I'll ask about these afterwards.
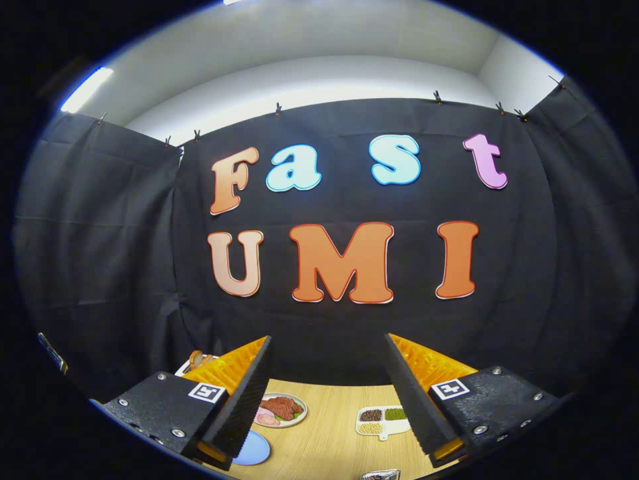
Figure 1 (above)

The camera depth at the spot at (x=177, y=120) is 1008 mm.
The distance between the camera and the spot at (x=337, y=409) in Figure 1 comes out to 485 mm.
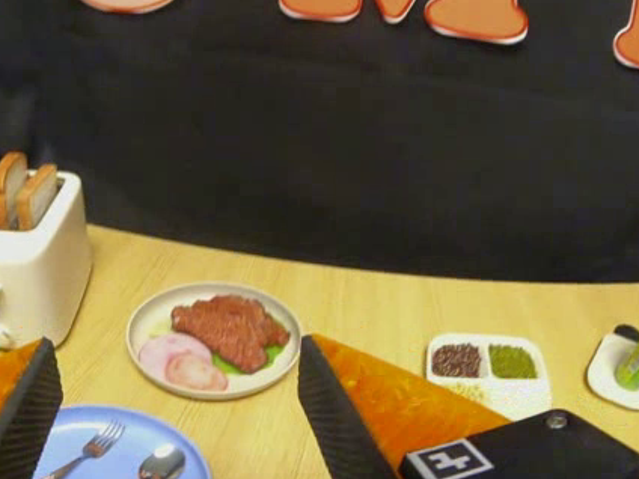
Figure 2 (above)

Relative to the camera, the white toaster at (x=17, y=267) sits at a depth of 314 mm.
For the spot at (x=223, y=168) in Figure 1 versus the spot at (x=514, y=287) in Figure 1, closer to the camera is the spot at (x=514, y=287) in Figure 1.
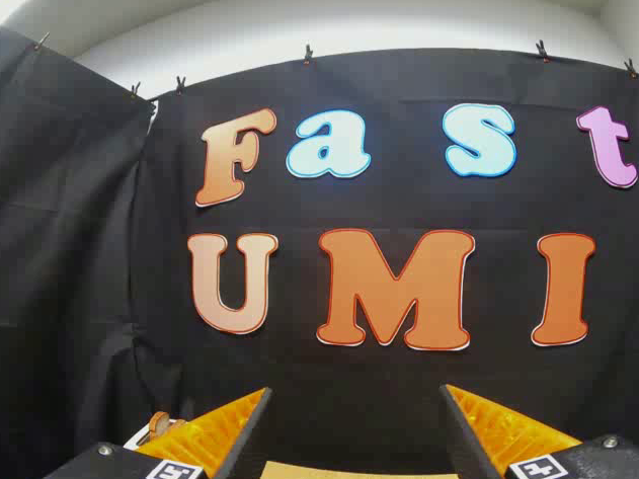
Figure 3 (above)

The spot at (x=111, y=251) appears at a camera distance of 715 mm.
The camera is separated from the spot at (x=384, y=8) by 630 mm.
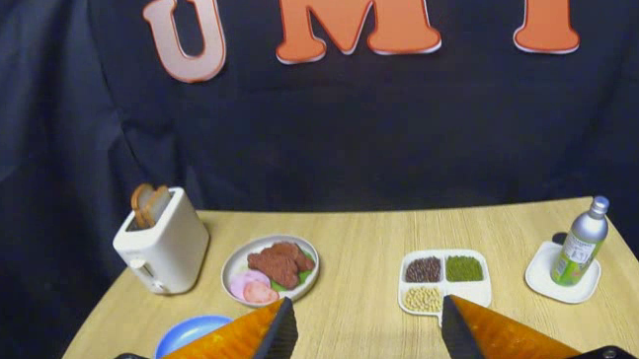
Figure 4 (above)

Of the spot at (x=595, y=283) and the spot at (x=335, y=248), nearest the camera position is the spot at (x=595, y=283).
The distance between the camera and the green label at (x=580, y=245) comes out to 335 mm.
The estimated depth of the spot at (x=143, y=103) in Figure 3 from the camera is 787 mm.
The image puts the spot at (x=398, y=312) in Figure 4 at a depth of 474 mm.
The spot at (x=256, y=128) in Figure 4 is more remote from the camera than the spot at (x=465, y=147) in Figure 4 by 143 mm.
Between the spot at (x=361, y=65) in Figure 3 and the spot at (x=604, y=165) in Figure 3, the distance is 549 mm.
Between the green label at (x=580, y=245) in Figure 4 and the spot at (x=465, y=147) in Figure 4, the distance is 377 mm.
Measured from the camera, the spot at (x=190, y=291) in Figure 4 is 616 mm away.
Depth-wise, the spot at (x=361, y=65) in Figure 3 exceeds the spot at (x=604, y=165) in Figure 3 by 181 mm.
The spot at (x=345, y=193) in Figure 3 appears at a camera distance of 593 mm.
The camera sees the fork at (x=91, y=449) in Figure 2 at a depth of 290 mm.
